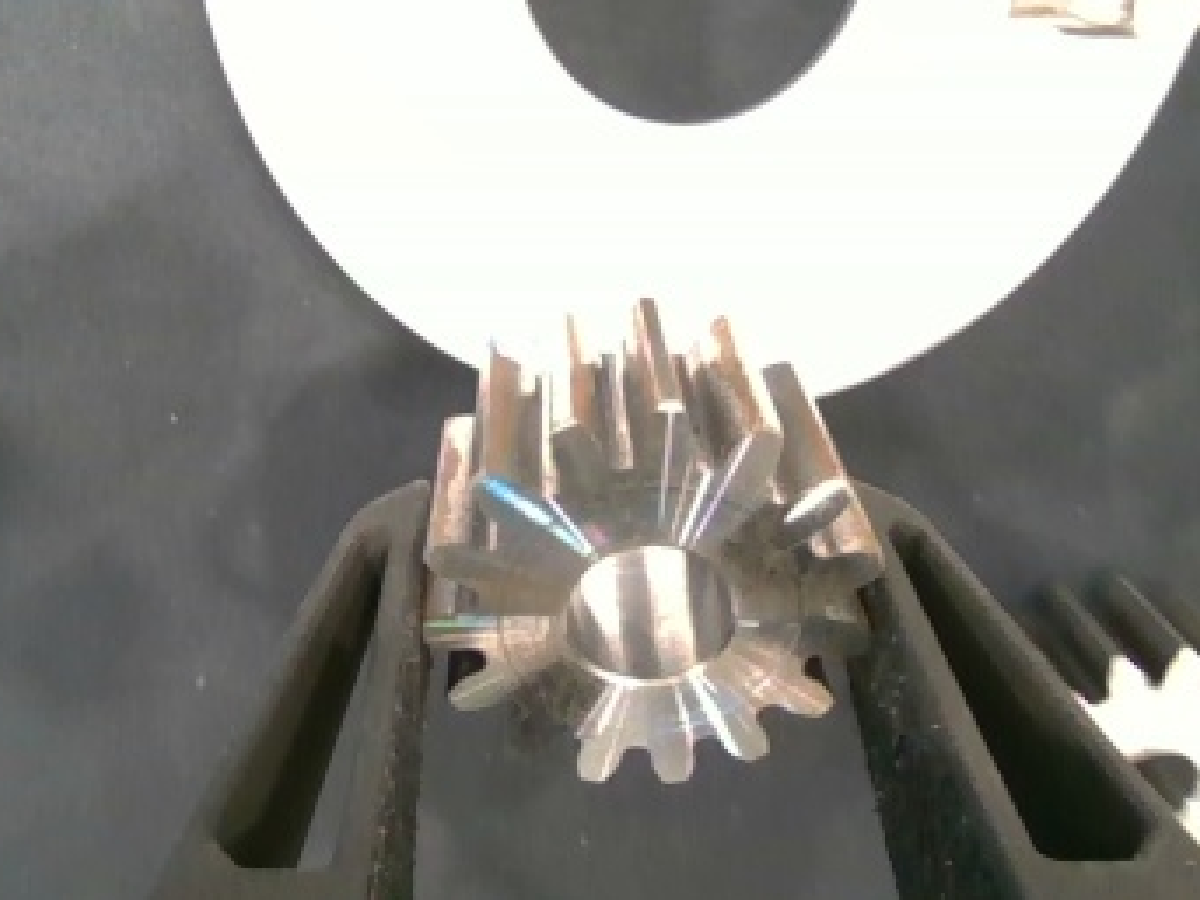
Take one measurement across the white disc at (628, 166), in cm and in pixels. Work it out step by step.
Real size ≈ 12.5 cm
Edges: (271, 166), (1121, 166)
Size in the image = 1121 − 271 = 850 px
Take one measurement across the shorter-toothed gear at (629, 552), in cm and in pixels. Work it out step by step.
Real size ≈ 4.0 cm
Edges: (427, 626), (845, 474)
Size in the image = √((845 − 427)² + (626 − 474)²) = 445 px
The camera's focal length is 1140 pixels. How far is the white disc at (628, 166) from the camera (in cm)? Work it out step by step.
Distance = focal length × real size / size in the image = 1140 × 12.5 / 850 = 16.8 cm
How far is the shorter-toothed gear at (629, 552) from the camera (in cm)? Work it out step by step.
Distance = focal length × real size / size in the image = 1140 × 4.0 / 445 = 10.2 cm
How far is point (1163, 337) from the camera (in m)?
0.180
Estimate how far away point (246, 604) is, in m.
0.211
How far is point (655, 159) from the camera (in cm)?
16.8
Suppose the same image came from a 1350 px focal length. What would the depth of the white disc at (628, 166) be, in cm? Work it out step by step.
Distance = focal length × real size / size in the image = 1350 × 12.5 / 850 = 19.9 cm
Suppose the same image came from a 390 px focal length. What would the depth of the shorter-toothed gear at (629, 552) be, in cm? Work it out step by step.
Distance = focal length × real size / size in the image = 390 × 4.0 / 445 = 3.5 cm
